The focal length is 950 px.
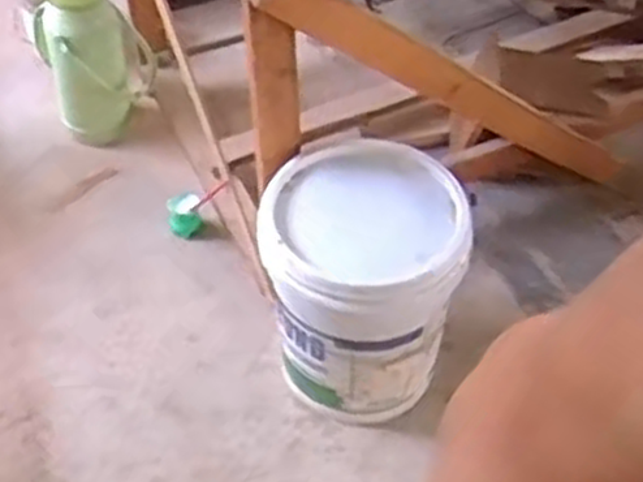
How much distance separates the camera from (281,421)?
156.2 centimetres

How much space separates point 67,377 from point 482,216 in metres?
0.811

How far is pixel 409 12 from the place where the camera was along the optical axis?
2.284 metres

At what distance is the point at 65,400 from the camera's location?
1560 millimetres

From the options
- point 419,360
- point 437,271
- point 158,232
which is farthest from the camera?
point 158,232

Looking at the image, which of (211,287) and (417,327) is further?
(211,287)

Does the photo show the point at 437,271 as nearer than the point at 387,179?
Yes

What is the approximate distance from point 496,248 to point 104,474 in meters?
0.794

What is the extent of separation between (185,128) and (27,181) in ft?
1.084

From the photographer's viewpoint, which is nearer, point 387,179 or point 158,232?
point 387,179

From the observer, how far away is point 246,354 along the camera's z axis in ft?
5.418

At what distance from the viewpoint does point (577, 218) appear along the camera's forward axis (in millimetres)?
1939

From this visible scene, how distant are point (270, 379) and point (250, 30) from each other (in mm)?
621

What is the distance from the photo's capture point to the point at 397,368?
4.762 ft

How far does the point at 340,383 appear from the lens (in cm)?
147.4

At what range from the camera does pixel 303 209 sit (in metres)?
1.447

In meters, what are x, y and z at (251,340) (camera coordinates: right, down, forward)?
(-0.122, 0.174, 1.666)

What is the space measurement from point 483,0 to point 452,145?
1.723 ft

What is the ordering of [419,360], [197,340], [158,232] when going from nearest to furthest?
[419,360] < [197,340] < [158,232]

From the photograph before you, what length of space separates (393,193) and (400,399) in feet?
1.082

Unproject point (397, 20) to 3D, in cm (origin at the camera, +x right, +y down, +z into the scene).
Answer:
(18.6, -53.7, 228.5)

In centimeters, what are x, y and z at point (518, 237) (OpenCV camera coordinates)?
(37.8, -0.6, 181.0)

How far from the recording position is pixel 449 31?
233.8 cm
